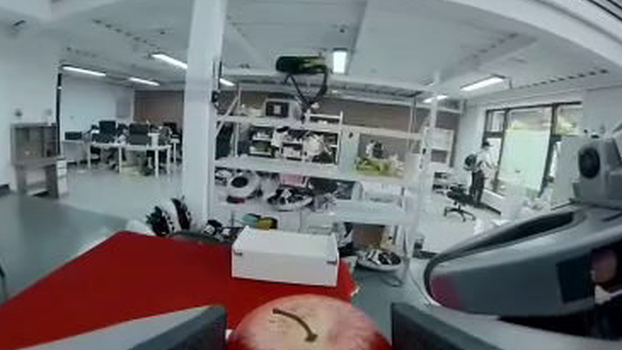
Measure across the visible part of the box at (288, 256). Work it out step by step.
Real span ≈ 24.5 cm
Endpoints: (232, 251), (339, 262)
Span in the image = √((339 - 232)² + (262 - 251)²) = 108 px
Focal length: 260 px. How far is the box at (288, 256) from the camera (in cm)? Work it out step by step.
Depth = focal length × real span / span in the image = 260 × 24.5 / 108 = 59.0 cm
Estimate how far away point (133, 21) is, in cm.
305.0
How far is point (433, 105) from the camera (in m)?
2.041
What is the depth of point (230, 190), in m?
2.502
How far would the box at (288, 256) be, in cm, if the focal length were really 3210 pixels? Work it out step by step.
Depth = focal length × real span / span in the image = 3210 × 24.5 / 108 = 728.2 cm
